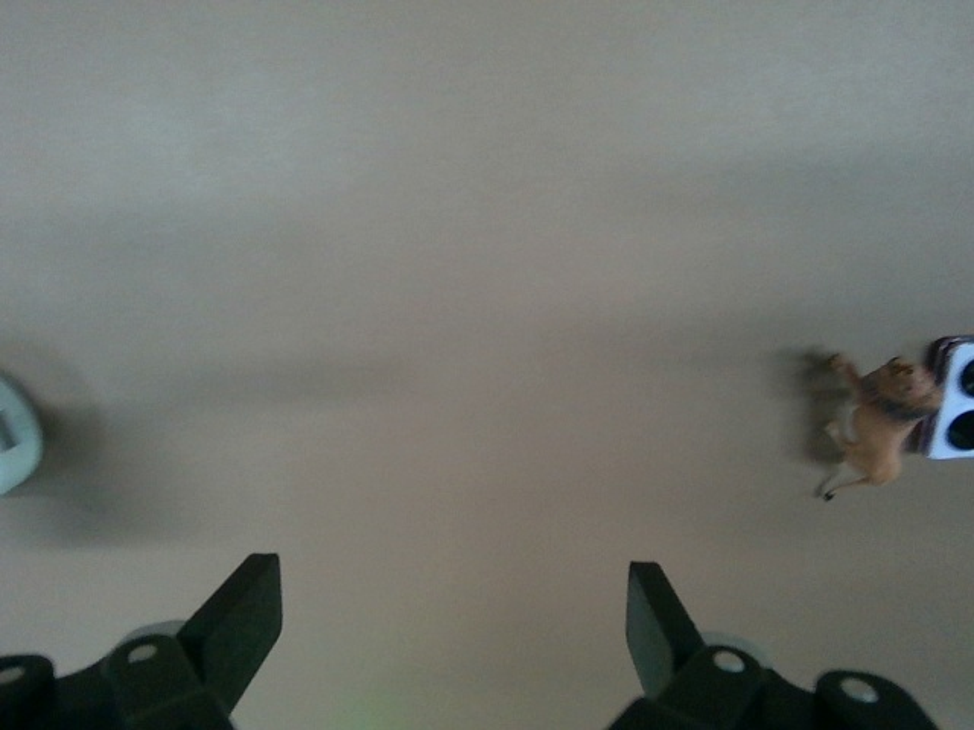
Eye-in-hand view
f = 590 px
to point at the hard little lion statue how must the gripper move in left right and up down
25.0 cm right / 3.3 cm up

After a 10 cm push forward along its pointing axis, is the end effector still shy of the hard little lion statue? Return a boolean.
true

